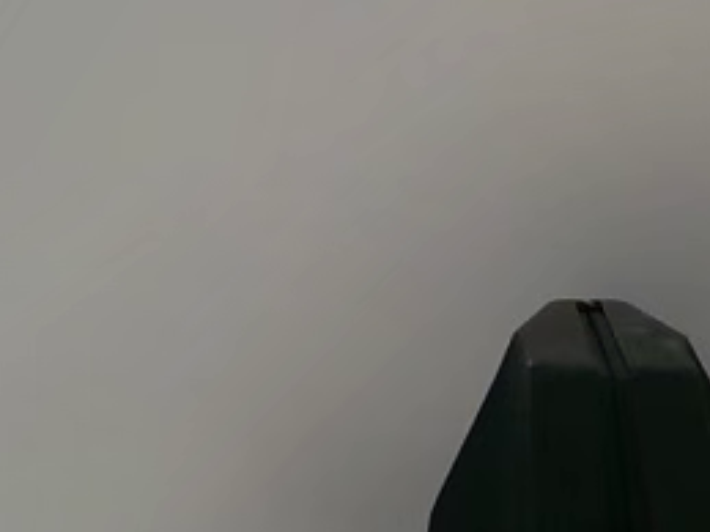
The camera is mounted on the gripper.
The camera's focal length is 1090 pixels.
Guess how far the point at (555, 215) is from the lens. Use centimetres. 15.3 centimetres.
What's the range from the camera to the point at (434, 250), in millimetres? 160 millimetres.
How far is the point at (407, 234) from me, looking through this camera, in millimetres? 163 millimetres.
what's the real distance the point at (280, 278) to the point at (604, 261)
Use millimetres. 51 millimetres.
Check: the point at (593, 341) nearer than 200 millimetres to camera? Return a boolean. True
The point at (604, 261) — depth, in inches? 5.8 inches.
